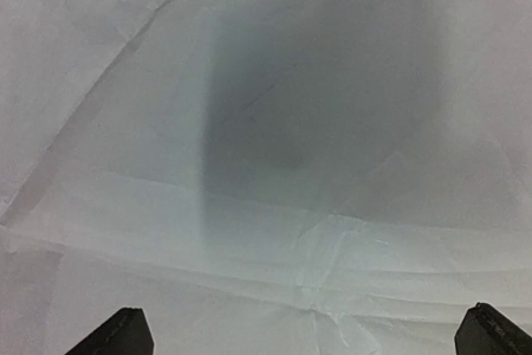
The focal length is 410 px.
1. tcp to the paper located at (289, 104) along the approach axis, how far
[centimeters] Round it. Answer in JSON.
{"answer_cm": 11}
